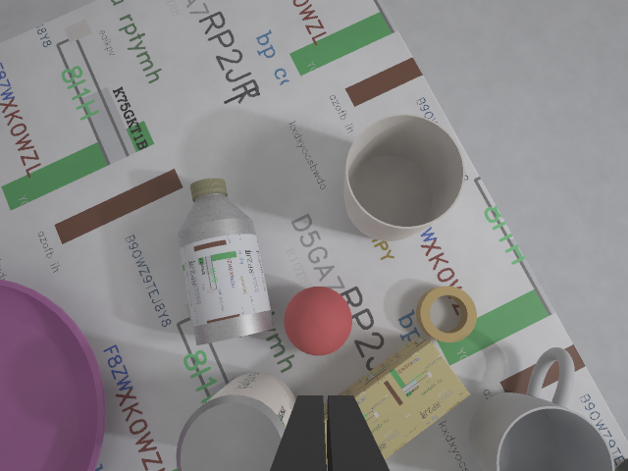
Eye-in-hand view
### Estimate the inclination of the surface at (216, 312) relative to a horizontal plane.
9 degrees

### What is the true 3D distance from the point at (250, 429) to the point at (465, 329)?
7.8 inches

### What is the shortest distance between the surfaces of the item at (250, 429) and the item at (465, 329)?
4.9 inches

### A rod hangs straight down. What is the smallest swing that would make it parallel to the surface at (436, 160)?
2 degrees

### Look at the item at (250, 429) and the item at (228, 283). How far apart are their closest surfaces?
1.3 inches

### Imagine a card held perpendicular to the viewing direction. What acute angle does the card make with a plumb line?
81 degrees

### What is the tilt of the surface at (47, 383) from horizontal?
0 degrees

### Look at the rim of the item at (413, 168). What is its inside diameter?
3.3 inches

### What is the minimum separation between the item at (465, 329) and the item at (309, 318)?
2.3 inches

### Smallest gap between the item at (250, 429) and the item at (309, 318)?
1.3 inches

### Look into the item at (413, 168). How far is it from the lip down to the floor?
3.4 inches

